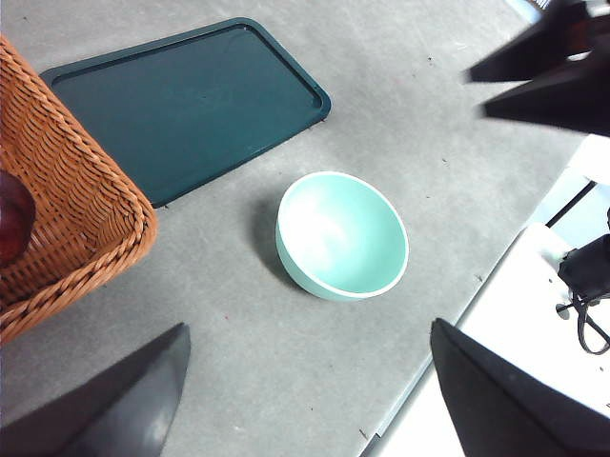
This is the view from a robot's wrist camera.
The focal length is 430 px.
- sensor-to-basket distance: 329 millimetres
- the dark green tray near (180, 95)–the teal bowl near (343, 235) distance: 216 millimetres
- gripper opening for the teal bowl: 120 millimetres
